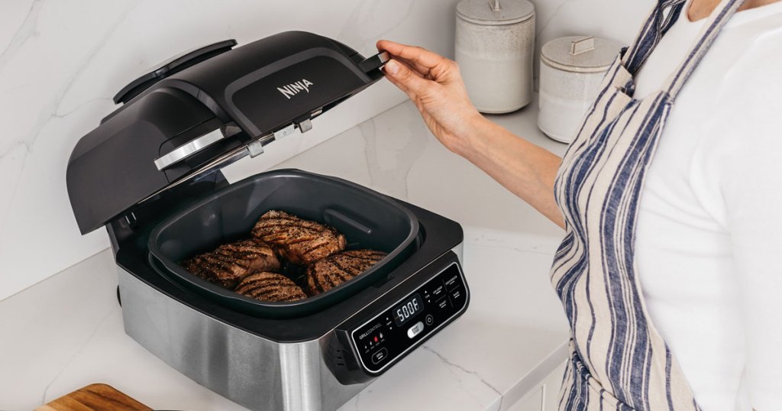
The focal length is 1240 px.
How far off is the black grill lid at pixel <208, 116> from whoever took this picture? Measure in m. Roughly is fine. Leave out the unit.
1.22
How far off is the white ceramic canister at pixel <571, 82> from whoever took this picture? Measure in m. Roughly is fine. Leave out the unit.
1.69
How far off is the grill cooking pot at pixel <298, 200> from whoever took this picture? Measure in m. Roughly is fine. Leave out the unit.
1.47
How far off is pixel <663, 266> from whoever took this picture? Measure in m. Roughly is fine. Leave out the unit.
1.06
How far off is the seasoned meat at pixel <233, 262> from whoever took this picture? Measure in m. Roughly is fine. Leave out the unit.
1.37
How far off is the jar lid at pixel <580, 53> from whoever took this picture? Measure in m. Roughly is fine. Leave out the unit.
1.71
